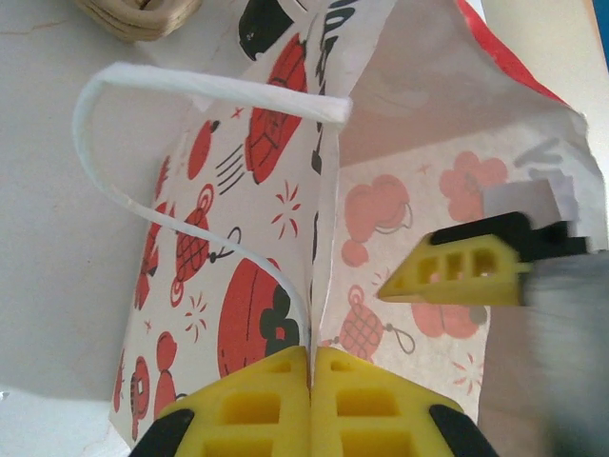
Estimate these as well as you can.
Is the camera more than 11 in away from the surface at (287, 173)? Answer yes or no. No
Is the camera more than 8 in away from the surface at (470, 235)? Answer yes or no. No
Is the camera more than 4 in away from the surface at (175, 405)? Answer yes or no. No
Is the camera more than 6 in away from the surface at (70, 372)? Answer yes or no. Yes
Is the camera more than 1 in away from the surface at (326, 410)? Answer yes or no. Yes
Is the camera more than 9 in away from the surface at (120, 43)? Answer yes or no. Yes
